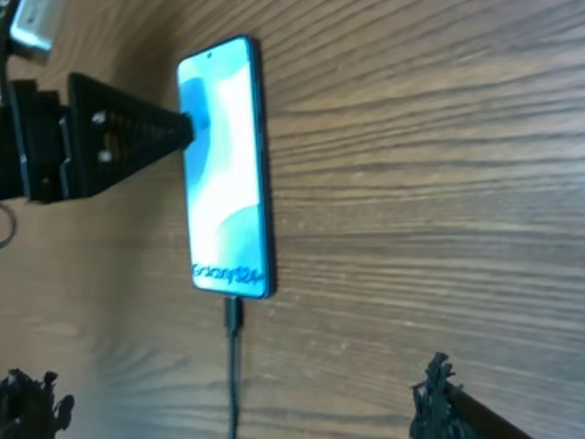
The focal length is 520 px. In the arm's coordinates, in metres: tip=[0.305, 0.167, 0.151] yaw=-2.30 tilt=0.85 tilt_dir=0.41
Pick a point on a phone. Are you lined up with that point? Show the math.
Phone: pixel (220, 72)
Going straight down, the gripper lands at: (533, 272)
Error right in the picture ≈ -0.183 m
Error up in the picture ≈ 0.100 m
Picture right, in the arm's axes = (cos(yaw), sin(yaw)) = (cos(-2.30), sin(-2.30)) = (-0.666, -0.746)
Picture up, in the arm's axes = (-sin(yaw), cos(yaw)) = (0.746, -0.666)
Move = error right × picture right + error up × picture up = -0.183 × (-0.666, -0.746) + 0.100 × (0.746, -0.666) = (0.196, 0.070) m
New position = tip + move = (0.305, 0.167) + (0.196, 0.070) = (0.501, 0.237) m
Length of the move = √(0.196² + 0.070²) = 0.208 m
Lined up (within 0.02 m)? 0.208 ≥ 0.02, so no
